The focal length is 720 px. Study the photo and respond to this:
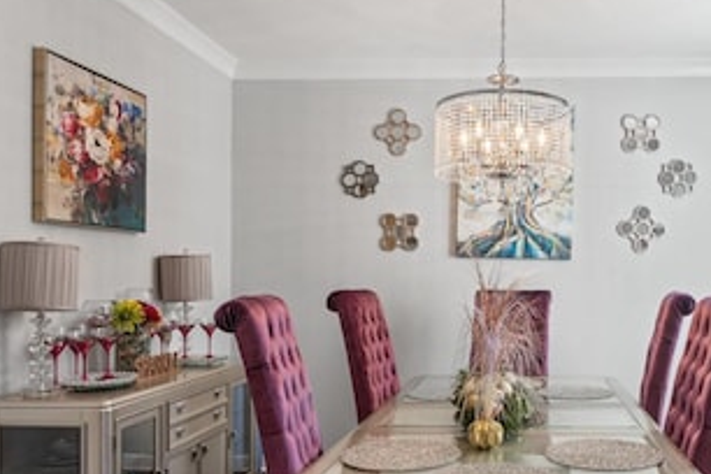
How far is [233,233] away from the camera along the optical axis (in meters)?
4.93

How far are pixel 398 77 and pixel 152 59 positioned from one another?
4.84 ft

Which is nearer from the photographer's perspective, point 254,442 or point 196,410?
point 196,410

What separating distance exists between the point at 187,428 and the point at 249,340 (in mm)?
1423

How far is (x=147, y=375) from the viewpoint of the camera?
320 centimetres

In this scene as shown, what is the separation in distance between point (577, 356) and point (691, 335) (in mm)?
1965

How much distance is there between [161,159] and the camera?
4.09 m

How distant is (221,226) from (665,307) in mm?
2894

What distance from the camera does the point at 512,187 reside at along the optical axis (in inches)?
161

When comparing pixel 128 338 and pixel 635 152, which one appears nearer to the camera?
pixel 128 338

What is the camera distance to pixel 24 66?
10.2ft

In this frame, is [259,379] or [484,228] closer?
[259,379]

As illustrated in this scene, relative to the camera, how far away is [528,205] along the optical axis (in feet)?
14.4

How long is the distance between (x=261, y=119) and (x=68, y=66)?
174 centimetres

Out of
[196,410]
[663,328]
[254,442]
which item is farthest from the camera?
[254,442]

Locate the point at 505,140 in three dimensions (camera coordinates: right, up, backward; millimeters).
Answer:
(623, 395, -2911)

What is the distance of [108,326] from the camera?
10.9 ft

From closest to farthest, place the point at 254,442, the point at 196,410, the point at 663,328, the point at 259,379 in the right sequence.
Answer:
the point at 259,379 < the point at 663,328 < the point at 196,410 < the point at 254,442

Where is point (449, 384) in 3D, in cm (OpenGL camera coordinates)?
(44, -68, -327)

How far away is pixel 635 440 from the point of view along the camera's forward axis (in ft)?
6.86

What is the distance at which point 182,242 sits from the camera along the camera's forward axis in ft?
14.0

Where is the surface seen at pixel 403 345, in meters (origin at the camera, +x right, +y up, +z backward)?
(0.32, -0.70, -4.60)

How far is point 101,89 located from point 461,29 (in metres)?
1.82
